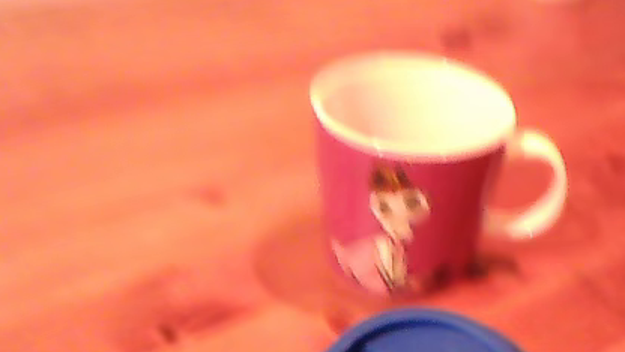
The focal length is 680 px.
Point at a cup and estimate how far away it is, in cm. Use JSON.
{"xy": [416, 133], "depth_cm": 31.6}
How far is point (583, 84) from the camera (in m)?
0.490
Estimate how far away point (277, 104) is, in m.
0.431
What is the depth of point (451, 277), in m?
0.302
